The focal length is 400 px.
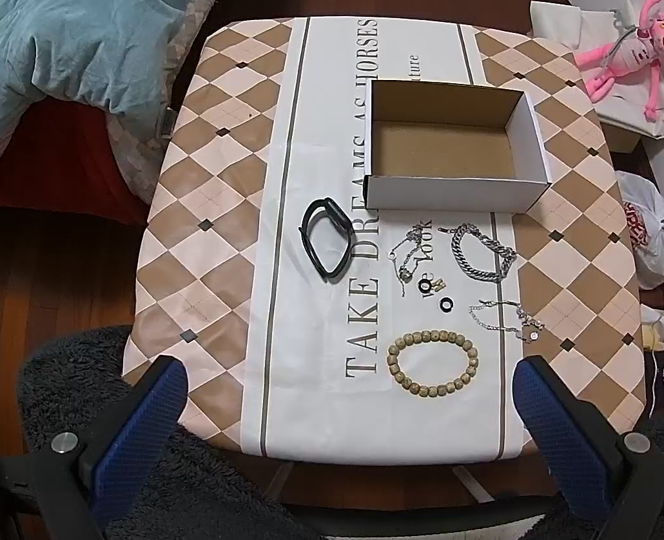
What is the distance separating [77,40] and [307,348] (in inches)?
18.41

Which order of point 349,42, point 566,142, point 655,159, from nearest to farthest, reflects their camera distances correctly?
point 566,142 < point 349,42 < point 655,159

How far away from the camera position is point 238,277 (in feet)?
1.293

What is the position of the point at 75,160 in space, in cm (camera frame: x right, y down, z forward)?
(-43.3, -17.5, 54.6)

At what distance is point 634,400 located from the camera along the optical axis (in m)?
0.326

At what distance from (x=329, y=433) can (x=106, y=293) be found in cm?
76.5

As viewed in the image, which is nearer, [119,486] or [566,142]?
[119,486]

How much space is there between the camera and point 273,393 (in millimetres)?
359

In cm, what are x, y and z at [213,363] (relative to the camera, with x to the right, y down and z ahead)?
(-11.6, 9.2, 36.9)

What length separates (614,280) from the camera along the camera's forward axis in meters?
0.367

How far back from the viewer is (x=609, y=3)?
2.575 ft

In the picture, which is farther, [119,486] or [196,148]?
[196,148]

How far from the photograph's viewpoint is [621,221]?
38.4cm

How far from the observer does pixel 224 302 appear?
0.387 metres

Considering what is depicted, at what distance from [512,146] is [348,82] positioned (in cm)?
21.8

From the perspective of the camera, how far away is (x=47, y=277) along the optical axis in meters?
0.883

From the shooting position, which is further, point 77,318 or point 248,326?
point 77,318

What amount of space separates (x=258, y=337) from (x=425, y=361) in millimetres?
160

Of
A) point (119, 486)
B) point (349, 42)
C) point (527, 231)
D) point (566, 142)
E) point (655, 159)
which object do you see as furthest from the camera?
point (655, 159)

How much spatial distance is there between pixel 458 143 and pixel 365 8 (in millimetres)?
1010

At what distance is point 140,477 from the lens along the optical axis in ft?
0.264

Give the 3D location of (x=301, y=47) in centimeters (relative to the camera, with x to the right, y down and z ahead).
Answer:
(-4.5, -30.6, 48.5)

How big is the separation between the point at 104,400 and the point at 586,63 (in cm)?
115.0
